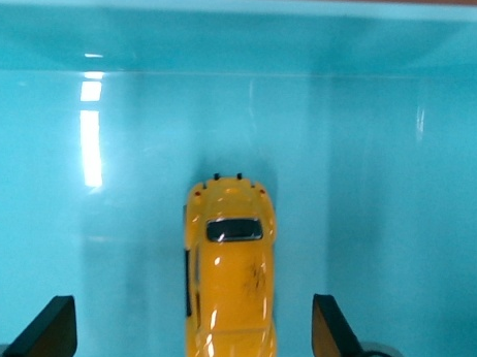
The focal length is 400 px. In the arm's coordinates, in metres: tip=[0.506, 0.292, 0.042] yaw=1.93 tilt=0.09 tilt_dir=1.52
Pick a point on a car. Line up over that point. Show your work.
Car: pixel (230, 277)
Where the gripper would land: (194, 293)
Offset right in the image ≈ 0.016 m
Offset up in the image ≈ 0.010 m
Image right, in the arm's axes = (cos(yaw), sin(yaw)) = (cos(1.93), sin(1.93)) = (-0.352, 0.936)
Image up, in the arm's axes = (-sin(yaw), cos(yaw)) = (-0.936, -0.352)
Move = offset right × image right + offset up × image up = 0.016 × (-0.352, 0.936) + 0.010 × (-0.936, -0.352) = (-0.015, 0.011) m
Target = tip + move = (0.506, 0.292) + (-0.015, 0.011) = (0.491, 0.303) m
Length of the move = √((-0.015)² + 0.011²) = 0.019 m
Lined up before moving (within 0.02 m)? 0.019 < 0.02, so yes
